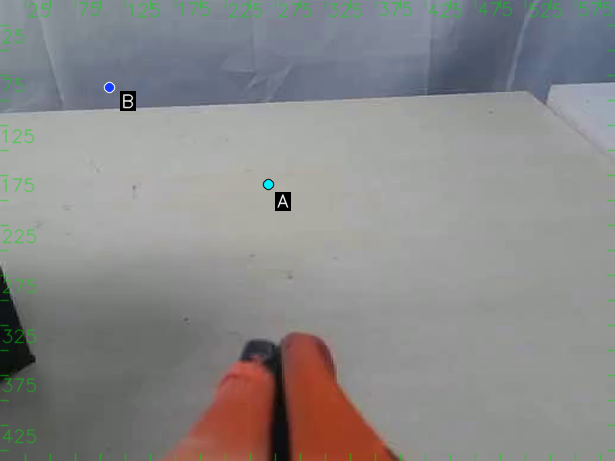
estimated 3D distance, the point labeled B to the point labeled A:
33.0 cm.
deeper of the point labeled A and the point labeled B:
The point labeled B.
